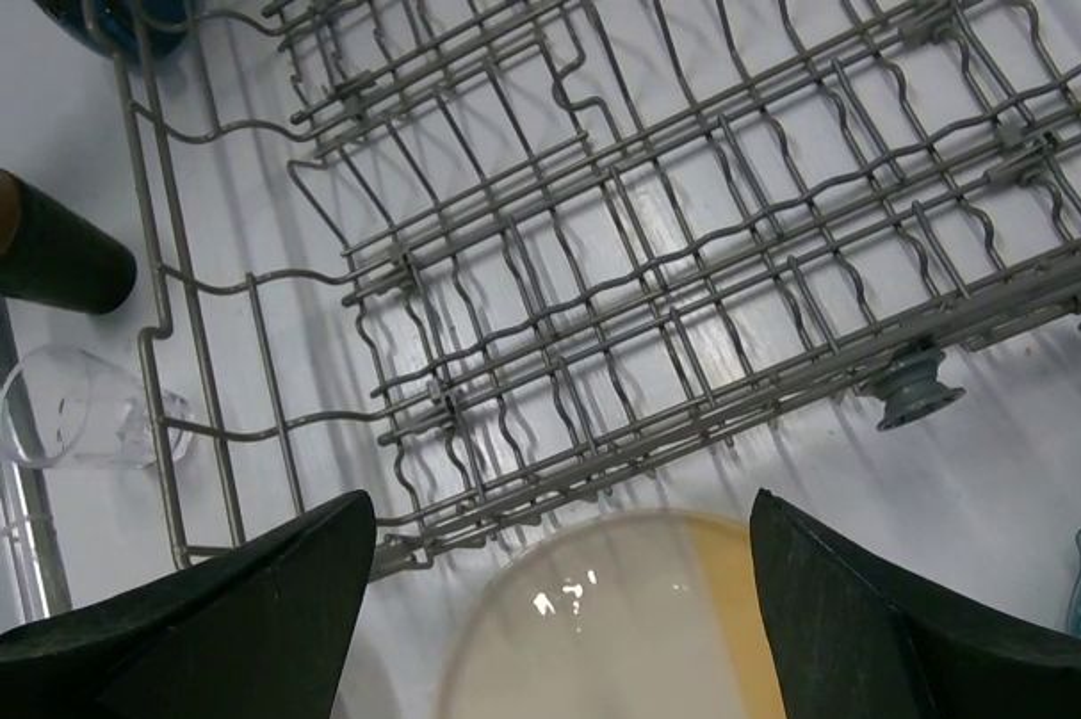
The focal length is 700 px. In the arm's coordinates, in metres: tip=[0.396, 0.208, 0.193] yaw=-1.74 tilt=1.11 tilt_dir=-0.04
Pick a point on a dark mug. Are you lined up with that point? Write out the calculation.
Dark mug: at (61, 262)
Going straight down, the gripper lands at: (675, 544)
Offset right in the picture ≈ -0.341 m
Offset up in the picture ≈ 0.159 m
Picture right, in the arm's axes = (cos(yaw), sin(yaw)) = (cos(-1.74), sin(-1.74)) = (-0.168, -0.986)
Picture up, in the arm's axes = (-sin(yaw), cos(yaw)) = (0.986, -0.168)
Move = offset right · picture right + offset up · picture up = -0.341 · (-0.168, -0.986) + 0.159 · (0.986, -0.168) = (0.214, 0.310) m
Goal = tip + move = (0.396, 0.208) + (0.214, 0.310) = (0.610, 0.518) m
Length of the move = √(0.214² + 0.310²) = 0.377 m
Lined up (within 0.02 m)? 0.377 ≥ 0.02, so no
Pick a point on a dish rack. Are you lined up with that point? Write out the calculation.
Dish rack: at (718, 218)
Going straight down, the gripper lands at: (675, 544)
Offset right in the picture ≈ 0.025 m
Offset up in the picture ≈ 0.157 m
Picture right, in the arm's axes = (cos(yaw), sin(yaw)) = (cos(-1.74), sin(-1.74)) = (-0.168, -0.986)
Picture up, in the arm's axes = (-sin(yaw), cos(yaw)) = (0.986, -0.168)
Move = offset right · picture right + offset up · picture up = 0.025 · (-0.168, -0.986) + 0.157 · (0.986, -0.168) = (0.151, -0.051) m
Goal = tip + move = (0.396, 0.208) + (0.151, -0.051) = (0.547, 0.157) m
Length of the move = √(0.151² + (-0.051)²) = 0.159 m
Lined up (within 0.02 m)? 0.159 ≥ 0.02, so no
